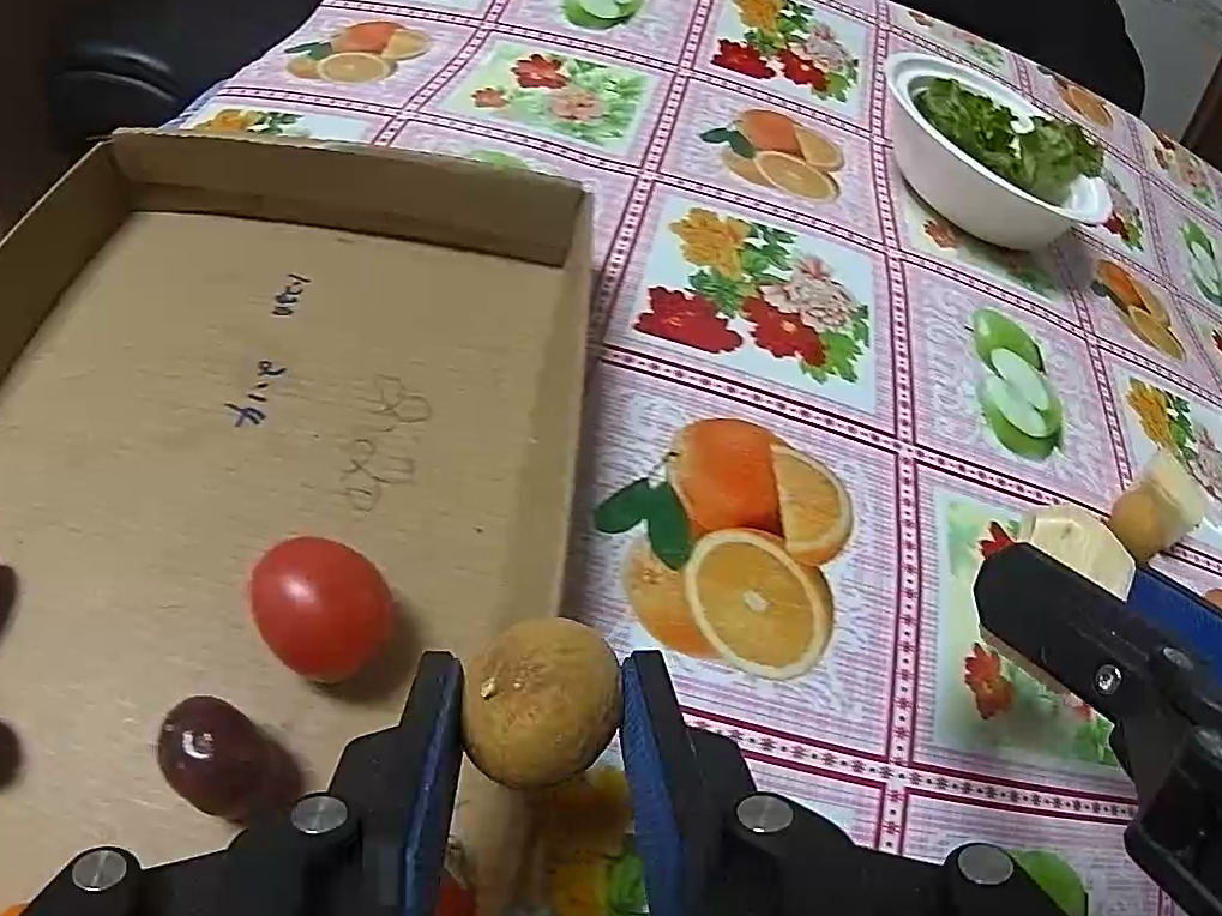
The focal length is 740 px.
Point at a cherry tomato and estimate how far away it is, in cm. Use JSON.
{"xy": [319, 597], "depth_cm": 15.9}
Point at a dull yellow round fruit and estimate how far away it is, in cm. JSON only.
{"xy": [546, 689], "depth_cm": 11.0}
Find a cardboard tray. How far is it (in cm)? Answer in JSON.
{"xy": [98, 414], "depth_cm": 21.2}
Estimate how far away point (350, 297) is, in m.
0.253
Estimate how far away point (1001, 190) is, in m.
0.284
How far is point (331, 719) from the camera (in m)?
0.170
